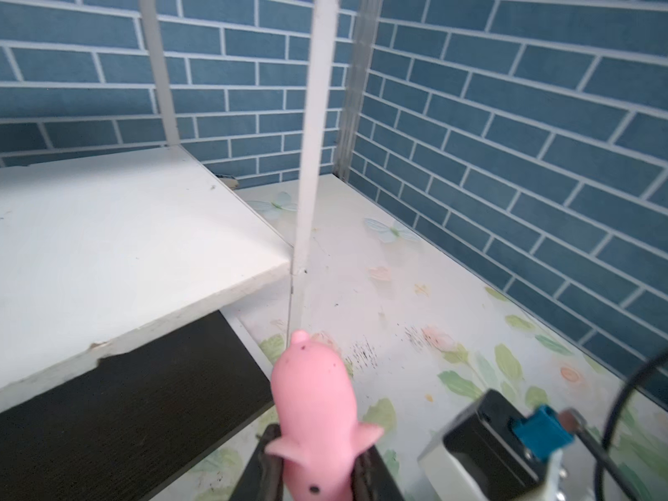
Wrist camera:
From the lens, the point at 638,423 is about 34.3 cm away.
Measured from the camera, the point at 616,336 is 44.0 cm away.
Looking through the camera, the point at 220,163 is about 58.2 cm away.
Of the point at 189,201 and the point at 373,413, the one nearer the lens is the point at 189,201.
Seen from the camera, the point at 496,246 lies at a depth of 53.8 cm.
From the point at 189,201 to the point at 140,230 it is 4.2 cm.
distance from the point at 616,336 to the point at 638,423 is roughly 13.4 cm
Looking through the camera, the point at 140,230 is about 16.1 cm away.
